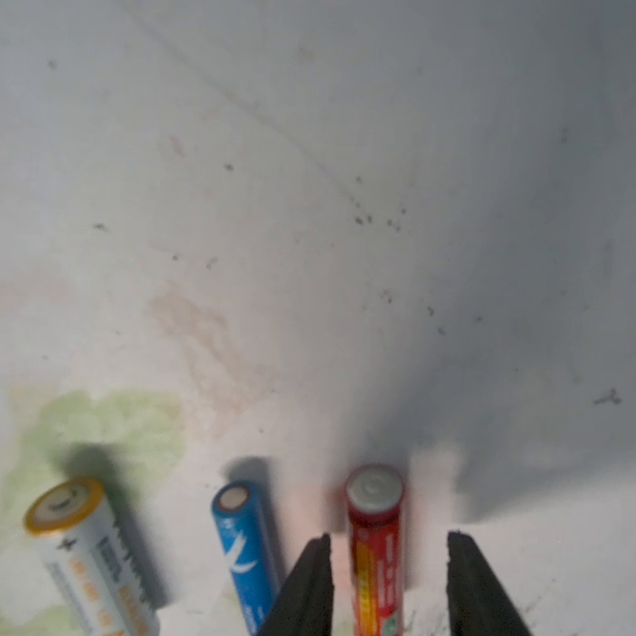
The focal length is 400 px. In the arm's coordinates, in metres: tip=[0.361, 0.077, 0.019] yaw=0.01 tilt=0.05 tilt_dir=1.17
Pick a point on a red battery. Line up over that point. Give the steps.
Red battery: at (375, 560)
Where the gripper would land: (379, 549)
Gap right in the image ≈ -0.001 m
Gap up in the image ≈ 0.003 m
Image right, in the arm's axes = (cos(yaw), sin(yaw)) = (cos(0.01), sin(0.01)) = (1.000, 0.010)
Image up, in the arm's axes = (-sin(yaw), cos(yaw)) = (-0.010, 1.000)
Move = gap right * image right + gap up * image up = -0.001 * (1.000, 0.010) + 0.003 * (-0.010, 1.000) = (-0.001, 0.003) m
Goal = tip + move = (0.361, 0.077) + (-0.001, 0.003) = (0.360, 0.080) m
Distance to move = sqrt((-0.001)^2 + 0.003^2) = 0.003 m
Lined up already (within 0.02 m)? 0.003 < 0.02, so yes
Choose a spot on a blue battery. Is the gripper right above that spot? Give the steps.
Blue battery: at (243, 548)
Where the gripper would land: (379, 549)
Gap right in the image ≈ -0.031 m
Gap up in the image ≈ 0.003 m
Image right, in the arm's axes = (cos(yaw), sin(yaw)) = (cos(0.01), sin(0.01)) = (1.000, 0.010)
Image up, in the arm's axes = (-sin(yaw), cos(yaw)) = (-0.010, 1.000)
Move = gap right * image right + gap up * image up = -0.031 * (1.000, 0.010) + 0.003 * (-0.010, 1.000) = (-0.031, 0.003) m
Goal = tip + move = (0.361, 0.077) + (-0.031, 0.003) = (0.330, 0.080) m
Distance to move = sqrt((-0.031)^2 + 0.003^2) = 0.031 m
Lined up (within 0.02 m)? 0.031 >= 0.02, so no
